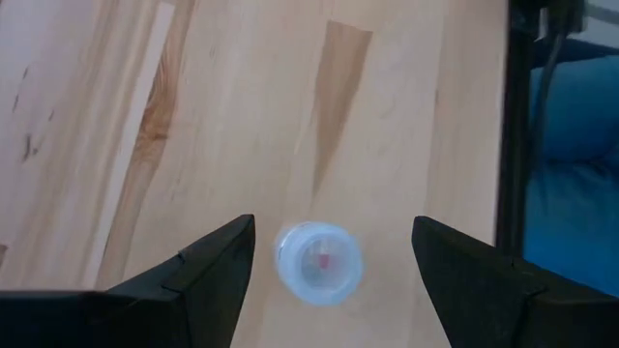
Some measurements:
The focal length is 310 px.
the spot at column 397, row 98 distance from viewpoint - 212 mm
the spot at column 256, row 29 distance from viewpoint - 202 mm
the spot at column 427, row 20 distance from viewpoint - 223 mm
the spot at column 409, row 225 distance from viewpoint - 203 mm
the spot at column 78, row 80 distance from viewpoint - 180 mm
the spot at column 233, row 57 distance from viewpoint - 197 mm
